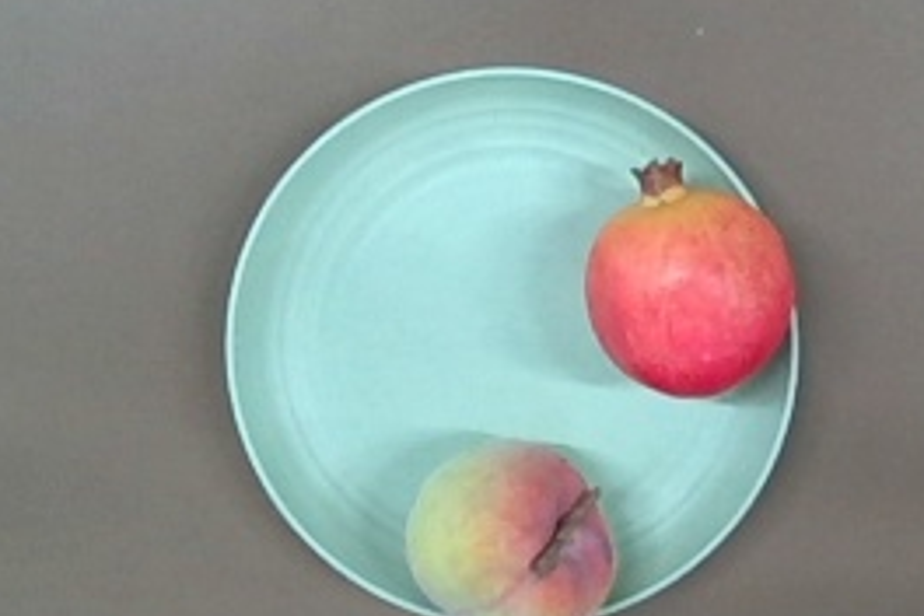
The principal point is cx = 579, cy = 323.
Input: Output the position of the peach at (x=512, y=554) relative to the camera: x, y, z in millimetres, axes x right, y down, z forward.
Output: -24, 85, 498
